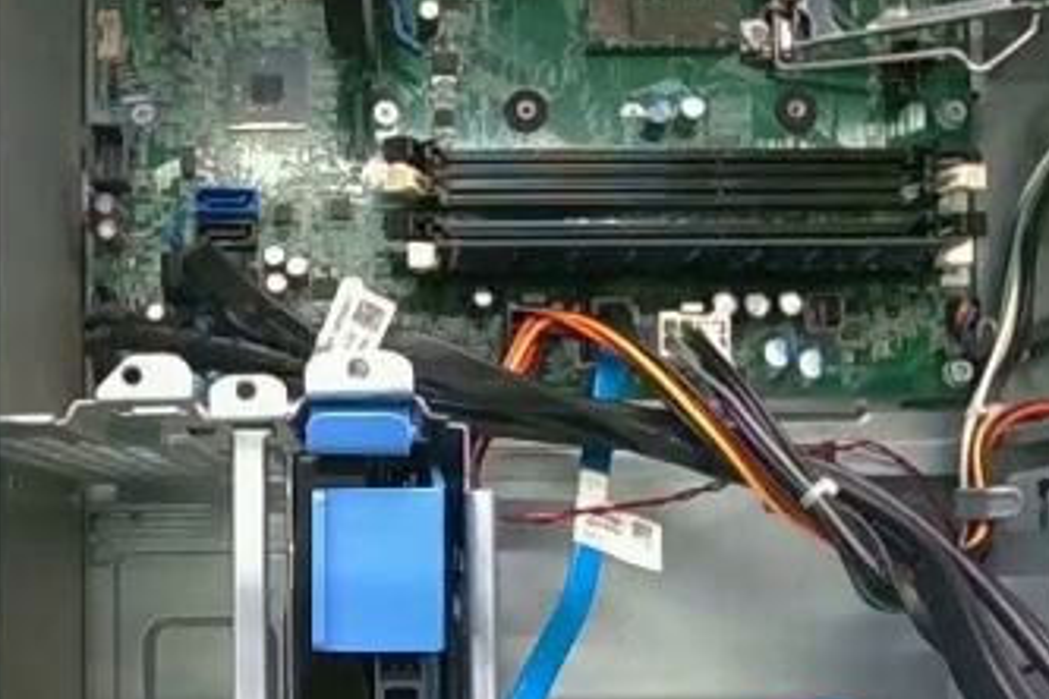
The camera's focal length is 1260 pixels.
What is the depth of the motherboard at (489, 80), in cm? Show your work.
True size ≈ 24.2 cm
Edges: (96, 80), (974, 80)
Apparent size = 974 - 96 = 878 px
Distance from the camera = focal length * true size / apparent size = 1260 * 24.2 / 878 = 34.7 cm
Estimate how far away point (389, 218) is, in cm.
33.4
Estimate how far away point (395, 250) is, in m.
0.341
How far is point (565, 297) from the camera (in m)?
0.338
